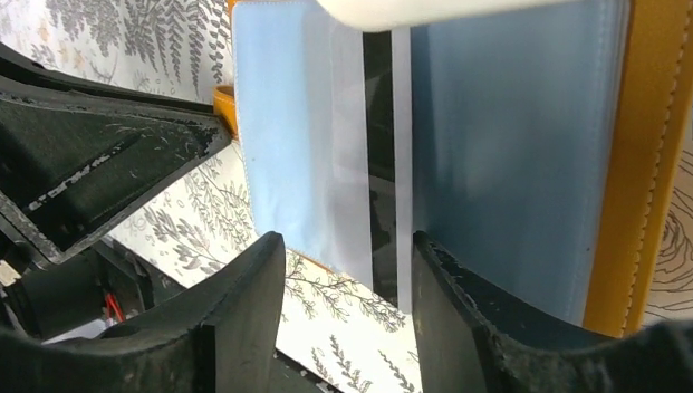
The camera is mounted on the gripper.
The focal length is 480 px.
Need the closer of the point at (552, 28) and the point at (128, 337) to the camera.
The point at (128, 337), by the look of it.
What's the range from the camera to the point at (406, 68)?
About 0.125 m.
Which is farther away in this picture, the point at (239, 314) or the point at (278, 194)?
I'd go with the point at (278, 194).
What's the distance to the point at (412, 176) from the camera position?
Depth: 0.138 m.
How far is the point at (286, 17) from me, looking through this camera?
Somewhere near 0.156 m.
